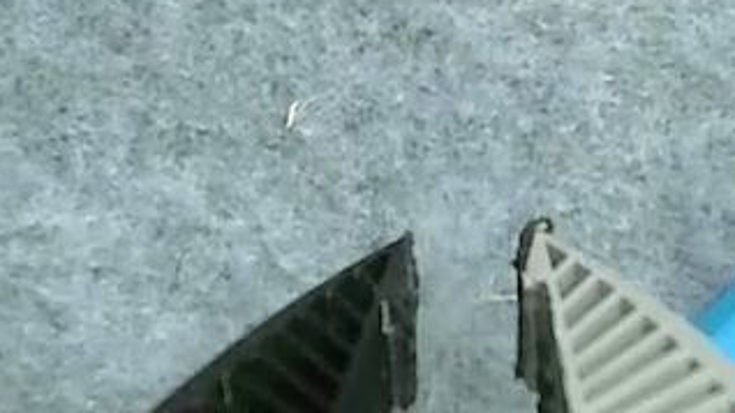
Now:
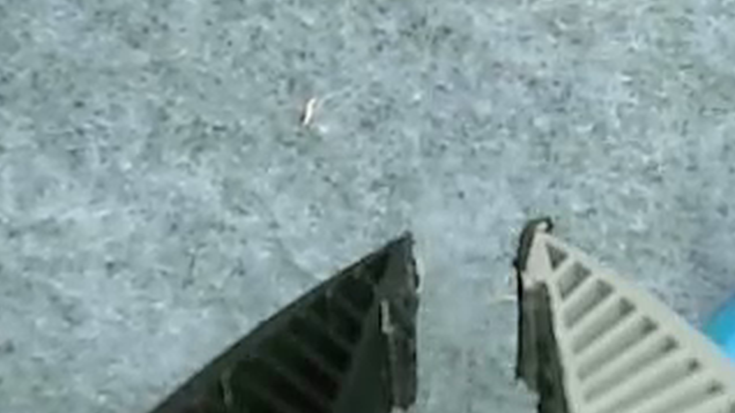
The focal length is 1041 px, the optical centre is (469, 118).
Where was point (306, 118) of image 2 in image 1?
[289, 121]
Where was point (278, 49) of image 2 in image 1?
[260, 53]
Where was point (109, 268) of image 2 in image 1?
[95, 274]
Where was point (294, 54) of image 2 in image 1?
[277, 57]
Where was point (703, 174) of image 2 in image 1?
[686, 172]
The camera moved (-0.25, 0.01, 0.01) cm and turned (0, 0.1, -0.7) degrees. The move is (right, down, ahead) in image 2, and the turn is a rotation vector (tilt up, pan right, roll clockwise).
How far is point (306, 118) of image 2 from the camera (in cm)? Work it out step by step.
Match in image 1: (289, 121)
Lens distortion: small
With the camera's turn undone = (289, 121) rotated by (0, -0.1, 0.7) degrees = (287, 119)
Shift in x = 287 - 306 = -19 px
Pixels from centre = 287 - 469 = -182 px
Depth = (focal length × move right - pixels from centre × move ahead) / shift = (1041 × (-0.25) - (-182) × 0.01) / (-19) = (-260.25 - (-1.82)) / (-19) = -258.43 / (-19) = 13.6 cm
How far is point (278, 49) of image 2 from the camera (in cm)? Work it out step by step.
Match in image 1: (260, 53)
Lens distortion: small
With the camera's turn undone = (260, 53) rotated by (0, -0.1, 0.7) degrees = (259, 50)
Shift in x = 259 - 278 = -19 px
Pixels from centre = 259 - 469 = -210 px
Depth = (focal length × move right - pixels from centre × move ahead) / shift = (1041 × (-0.25) - (-210) × 0.01) / (-19) = (-260.25 - (-2.1)) / (-19) = -258.15 / (-19) = 13.6 cm
